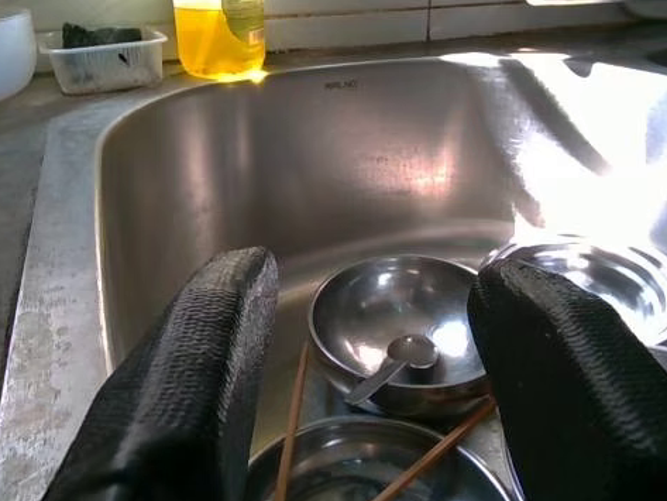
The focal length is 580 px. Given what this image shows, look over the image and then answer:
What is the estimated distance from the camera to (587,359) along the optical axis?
68 mm

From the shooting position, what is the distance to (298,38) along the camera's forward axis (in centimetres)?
50.7

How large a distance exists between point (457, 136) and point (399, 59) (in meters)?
0.09

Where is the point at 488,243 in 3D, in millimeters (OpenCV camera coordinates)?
(153, -7, 561)

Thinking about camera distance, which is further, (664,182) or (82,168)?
(664,182)

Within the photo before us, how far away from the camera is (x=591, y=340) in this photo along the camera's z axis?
7.0 centimetres

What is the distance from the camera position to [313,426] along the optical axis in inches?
14.01

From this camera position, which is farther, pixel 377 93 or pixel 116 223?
pixel 377 93

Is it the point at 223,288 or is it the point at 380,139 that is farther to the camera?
the point at 380,139

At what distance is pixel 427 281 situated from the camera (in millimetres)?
452

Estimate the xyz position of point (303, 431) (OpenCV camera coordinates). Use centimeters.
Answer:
(-1.8, 10.9, 35.1)

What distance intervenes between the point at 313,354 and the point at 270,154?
0.573 feet

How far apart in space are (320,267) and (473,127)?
193 mm

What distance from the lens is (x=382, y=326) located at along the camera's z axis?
0.43 metres

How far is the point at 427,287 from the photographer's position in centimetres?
45.1

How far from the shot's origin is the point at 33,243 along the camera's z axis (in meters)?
0.21

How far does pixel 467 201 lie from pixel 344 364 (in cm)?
24.5
